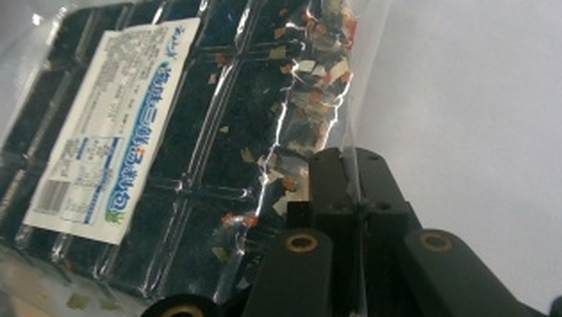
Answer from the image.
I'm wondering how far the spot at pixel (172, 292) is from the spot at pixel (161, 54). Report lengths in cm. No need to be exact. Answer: Roughly 10 centimeters
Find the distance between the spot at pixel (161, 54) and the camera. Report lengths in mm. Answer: Roughly 170 millimeters
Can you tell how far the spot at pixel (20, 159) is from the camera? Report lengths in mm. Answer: Roughly 180 millimeters
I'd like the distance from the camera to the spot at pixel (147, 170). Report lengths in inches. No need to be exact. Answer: Roughly 6 inches
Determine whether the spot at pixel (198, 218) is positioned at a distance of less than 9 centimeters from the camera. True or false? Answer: False
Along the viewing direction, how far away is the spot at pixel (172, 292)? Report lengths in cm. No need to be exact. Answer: Roughly 11 centimeters
